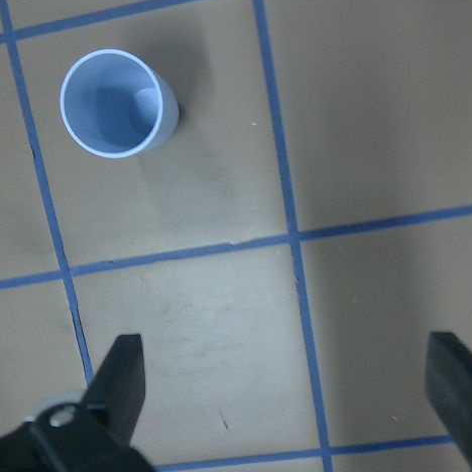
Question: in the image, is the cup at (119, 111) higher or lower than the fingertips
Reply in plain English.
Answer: The cup at (119, 111) is higher in the image.

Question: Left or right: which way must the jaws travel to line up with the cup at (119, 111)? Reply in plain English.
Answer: Relative to the gripper, the cup at (119, 111) is on the left.

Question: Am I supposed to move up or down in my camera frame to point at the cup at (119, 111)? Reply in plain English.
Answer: Per the wrist feed, pointing the jaws at the cup at (119, 111) needs a move up.

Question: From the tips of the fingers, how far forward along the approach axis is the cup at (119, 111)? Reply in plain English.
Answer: Depth-wise, along the approach, the cup at (119, 111) lies in front of the fingers by 30.2 cm.

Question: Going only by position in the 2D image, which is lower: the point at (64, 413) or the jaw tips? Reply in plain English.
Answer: In the 2D image, the point at (64, 413) appears lower than the jaw tips.

